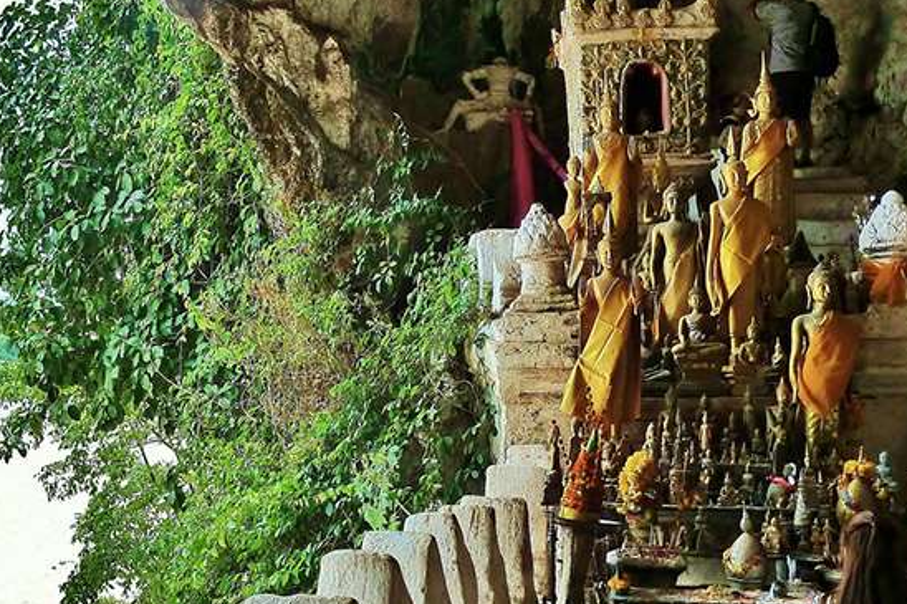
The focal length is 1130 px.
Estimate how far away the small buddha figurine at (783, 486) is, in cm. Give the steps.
Edges: (788, 463), (776, 509)
True size ≈ 26.2 cm
Size in pixels = √((788 - 776)² + (509 - 463)²) = 48 px
Distance = focal length · true size / size in pixels = 1130 · 26.2 / 48 = 616.8 cm
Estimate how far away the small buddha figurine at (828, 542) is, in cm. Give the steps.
Edges: (830, 516), (828, 565)
True size ≈ 25.2 cm
Size in pixels = √((830 - 828)² + (565 - 516)²) = 49 px
Distance = focal length · true size / size in pixels = 1130 · 25.2 / 49 = 581.1 cm
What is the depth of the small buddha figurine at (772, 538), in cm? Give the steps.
Edges: (772, 514), (772, 558)
True size ≈ 22.8 cm
Size in pixels = 558 - 514 = 44 px
Distance = focal length · true size / size in pixels = 1130 · 22.8 / 44 = 585.5 cm
